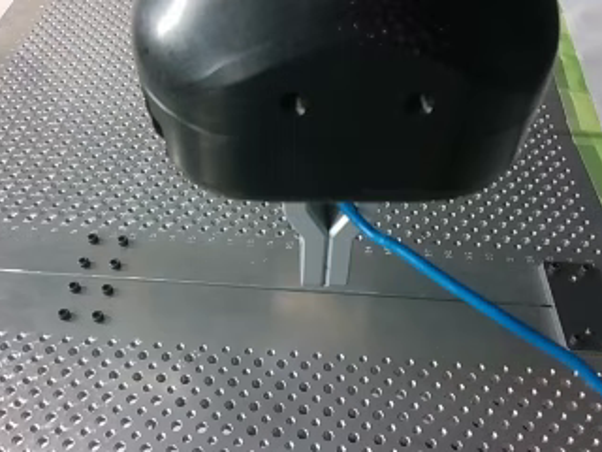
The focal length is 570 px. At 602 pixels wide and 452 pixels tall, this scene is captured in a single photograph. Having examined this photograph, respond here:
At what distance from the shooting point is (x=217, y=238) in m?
0.577

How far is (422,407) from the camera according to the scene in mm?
465

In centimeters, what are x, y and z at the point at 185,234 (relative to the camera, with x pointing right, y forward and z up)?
(-11.8, 57.9, -0.9)

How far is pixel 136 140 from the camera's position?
2.214 ft

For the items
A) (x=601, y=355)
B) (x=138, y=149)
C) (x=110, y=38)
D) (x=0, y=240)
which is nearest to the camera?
(x=601, y=355)

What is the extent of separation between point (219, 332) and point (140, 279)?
0.098 meters

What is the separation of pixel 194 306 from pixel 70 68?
1.415 ft

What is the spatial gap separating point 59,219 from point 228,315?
0.215m

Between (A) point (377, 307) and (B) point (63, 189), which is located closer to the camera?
(A) point (377, 307)

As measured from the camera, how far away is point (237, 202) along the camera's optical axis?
0.612 m

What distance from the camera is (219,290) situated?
0.534 metres

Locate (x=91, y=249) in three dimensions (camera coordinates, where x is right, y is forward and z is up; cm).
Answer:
(-20.8, 56.1, -2.3)

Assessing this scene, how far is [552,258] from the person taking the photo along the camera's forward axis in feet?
1.899

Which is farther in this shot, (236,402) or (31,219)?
(31,219)

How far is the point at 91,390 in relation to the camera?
18.13 inches

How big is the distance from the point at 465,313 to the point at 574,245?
153mm

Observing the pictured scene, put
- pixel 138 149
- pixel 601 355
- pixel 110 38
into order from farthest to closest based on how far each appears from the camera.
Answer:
pixel 110 38
pixel 138 149
pixel 601 355

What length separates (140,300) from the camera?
0.522 meters

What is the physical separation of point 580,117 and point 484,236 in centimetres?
26.2

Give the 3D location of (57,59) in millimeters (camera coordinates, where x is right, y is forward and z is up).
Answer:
(-333, 782, 227)

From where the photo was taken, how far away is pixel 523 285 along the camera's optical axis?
55.5 centimetres

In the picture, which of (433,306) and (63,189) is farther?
(63,189)

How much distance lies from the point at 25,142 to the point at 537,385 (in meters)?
0.598
